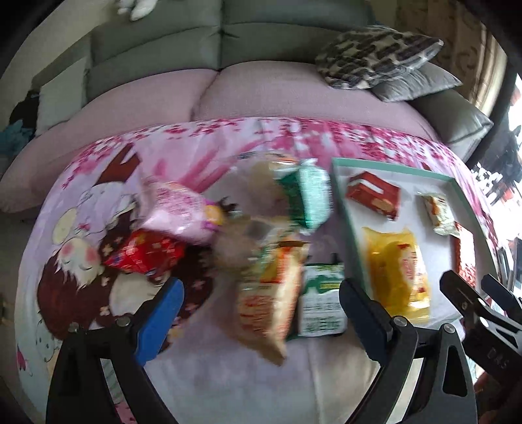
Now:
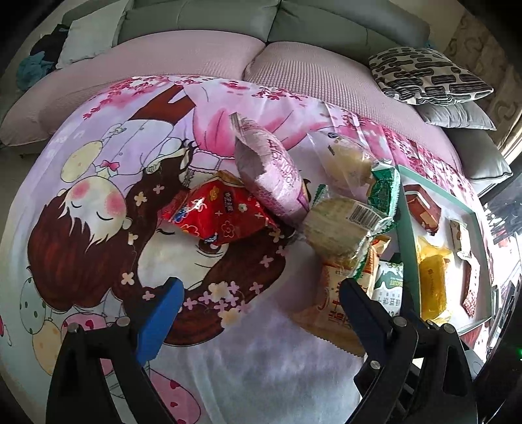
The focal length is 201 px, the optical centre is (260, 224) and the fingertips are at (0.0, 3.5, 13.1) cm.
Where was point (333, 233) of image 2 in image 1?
[230, 252]
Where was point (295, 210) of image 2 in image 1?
[207, 237]
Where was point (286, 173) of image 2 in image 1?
[179, 210]
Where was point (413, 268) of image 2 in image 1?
[353, 265]
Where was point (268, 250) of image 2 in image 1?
[200, 274]
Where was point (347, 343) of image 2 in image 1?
[269, 352]
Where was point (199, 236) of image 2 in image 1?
[140, 273]
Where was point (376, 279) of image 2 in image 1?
[299, 286]
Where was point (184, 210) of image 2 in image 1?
[119, 255]
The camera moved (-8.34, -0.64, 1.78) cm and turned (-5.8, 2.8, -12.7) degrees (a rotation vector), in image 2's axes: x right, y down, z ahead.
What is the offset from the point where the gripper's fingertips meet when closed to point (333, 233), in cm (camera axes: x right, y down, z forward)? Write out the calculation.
Same point in image 1: (230, 252)
Lens distortion: small
Without the rotation = (230, 252) rotated by (5.8, -2.8, 12.7) degrees = (217, 223)
Shift in x = 217 - 333 = -116 px
Pixels from centre = 217 - 260 = -43 px
Depth = (focal length × move right - pixels from centre × move ahead) / shift = (201 × (-8.34) - (-43) × 1.78) / (-116) = (-1676.34 - (-76.54)) / (-116) = -1599.8 / (-116) = 13.8 cm
Right of the camera ≈ 5.3 cm
Down from the camera ≈ 0.6 cm
Offset = (right, down, depth) - fingertips = (5.3, 0.6, 13.8) - (0.0, 3.5, 13.1) = (5.3, -2.9, 0.7) cm
Between the fingers? no
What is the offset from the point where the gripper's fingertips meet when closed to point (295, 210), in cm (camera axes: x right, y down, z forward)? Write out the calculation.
Same point in image 1: (207, 237)
Lens distortion: small
Without the rotation = (207, 237) rotated by (5.8, -2.8, 12.7) degrees = (197, 204)
Shift in x = 197 - 295 = -98 px
Pixels from centre = 197 - 260 = -63 px
Depth = (focal length × move right - pixels from centre × move ahead) / shift = (201 × (-8.34) - (-63) × 1.78) / (-98) = (-1676.34 - (-112.14)) / (-98) = -1564.2 / (-98) = 16.0 cm
Right of the camera = (x - centre x) × depth / focal length = (295 - 260) × 16.0 / 201 = 2.8 cm
Down from the camera = (y - centre y) × depth / focal length = (210 - 224) × 16.0 / 201 = -1.1 cm
Offset = (right, down, depth) - fingertips = (2.8, -1.1, 16.0) - (0.0, 3.5, 13.1) = (2.8, -4.6, 2.9) cm
Between the fingers? no
